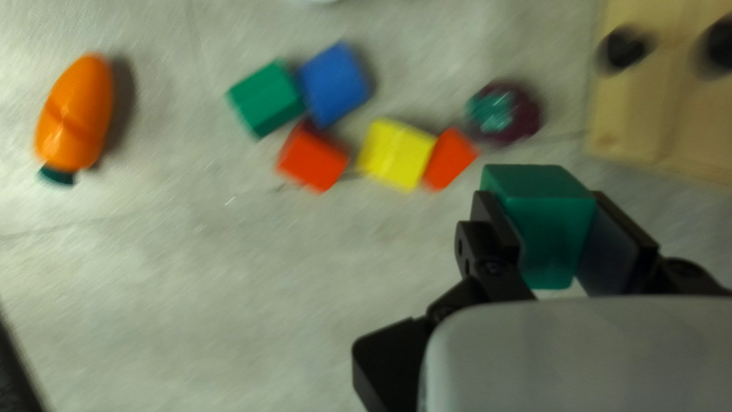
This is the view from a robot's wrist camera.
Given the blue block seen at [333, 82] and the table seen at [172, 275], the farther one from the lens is the table.
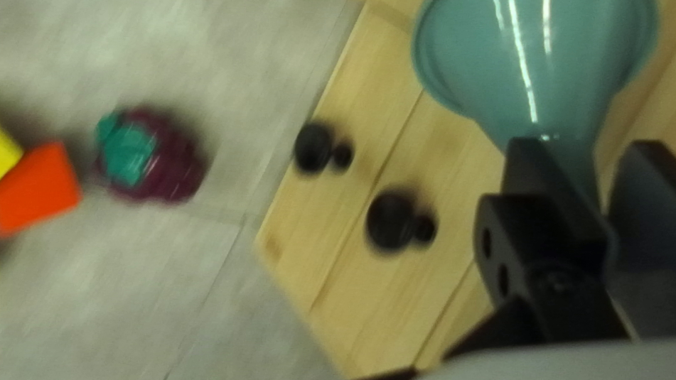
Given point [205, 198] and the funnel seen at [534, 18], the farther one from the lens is point [205, 198].
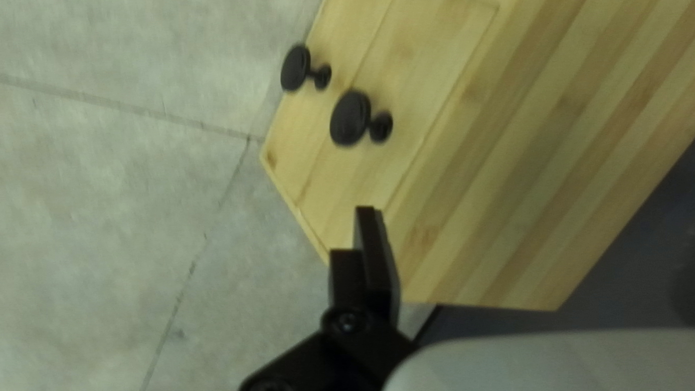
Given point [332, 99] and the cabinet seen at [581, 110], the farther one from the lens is point [332, 99].
